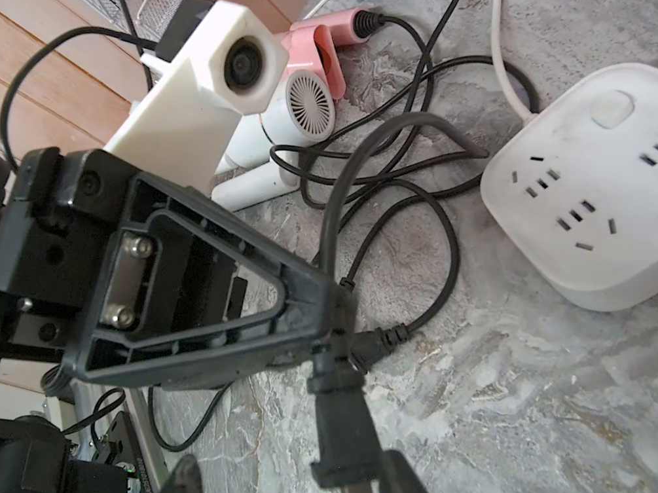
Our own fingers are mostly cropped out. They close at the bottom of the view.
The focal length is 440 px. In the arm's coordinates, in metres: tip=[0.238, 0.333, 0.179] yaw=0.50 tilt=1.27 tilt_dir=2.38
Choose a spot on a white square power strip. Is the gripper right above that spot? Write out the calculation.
White square power strip: at (630, 181)
Spot straight below the gripper: (318, 483)
Gap right in the picture ≈ 0.081 m
Gap up in the picture ≈ 0.120 m
Picture right, in the arm's axes = (cos(yaw), sin(yaw)) = (cos(0.50), sin(0.50)) = (0.878, 0.479)
Picture up, in the arm's axes = (-sin(yaw), cos(yaw)) = (-0.479, 0.878)
Move = gap right × picture right + gap up × picture up = 0.081 × (0.878, 0.479) + 0.120 × (-0.479, 0.878) = (0.014, 0.144) m
Goal = tip + move = (0.238, 0.333) + (0.014, 0.144) = (0.252, 0.477) m
Length of the move = √(0.014² + 0.144²) = 0.145 m
Lined up (within 0.02 m)? 0.145 ≥ 0.02, so no
